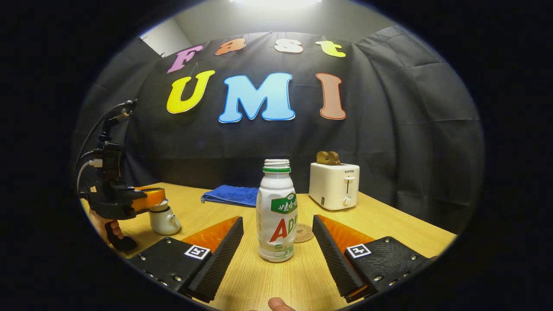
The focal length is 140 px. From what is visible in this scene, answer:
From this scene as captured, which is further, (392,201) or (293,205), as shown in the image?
(392,201)

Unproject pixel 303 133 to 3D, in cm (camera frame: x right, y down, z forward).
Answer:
(10.9, -12.5, 57.9)

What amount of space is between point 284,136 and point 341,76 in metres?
0.511

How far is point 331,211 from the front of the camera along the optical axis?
1.299 ft

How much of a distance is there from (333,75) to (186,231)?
3.065 feet

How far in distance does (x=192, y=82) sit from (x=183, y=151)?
0.449m

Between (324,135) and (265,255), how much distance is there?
55.9 centimetres

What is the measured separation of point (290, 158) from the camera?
1.941ft

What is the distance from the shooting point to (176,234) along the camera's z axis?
8.16 inches

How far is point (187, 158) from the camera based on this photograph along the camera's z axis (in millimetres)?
580

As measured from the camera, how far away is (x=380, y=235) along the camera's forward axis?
0.685ft

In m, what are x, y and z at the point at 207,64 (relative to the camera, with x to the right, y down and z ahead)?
(-0.424, -0.649, 0.560)

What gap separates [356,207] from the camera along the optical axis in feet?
1.316

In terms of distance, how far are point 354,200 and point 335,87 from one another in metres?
0.598

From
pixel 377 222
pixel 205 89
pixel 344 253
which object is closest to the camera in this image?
pixel 344 253

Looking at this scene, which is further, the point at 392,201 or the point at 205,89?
the point at 205,89

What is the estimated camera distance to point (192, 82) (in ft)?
1.806

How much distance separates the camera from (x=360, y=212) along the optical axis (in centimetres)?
35.4

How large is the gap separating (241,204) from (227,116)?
0.423 meters

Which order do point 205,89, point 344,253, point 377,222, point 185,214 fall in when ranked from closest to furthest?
1. point 344,253
2. point 377,222
3. point 185,214
4. point 205,89

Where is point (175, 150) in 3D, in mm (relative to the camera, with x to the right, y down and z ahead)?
(-529, -47, 571)

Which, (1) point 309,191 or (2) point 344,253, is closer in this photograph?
(2) point 344,253

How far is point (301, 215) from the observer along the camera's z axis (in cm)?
38.7
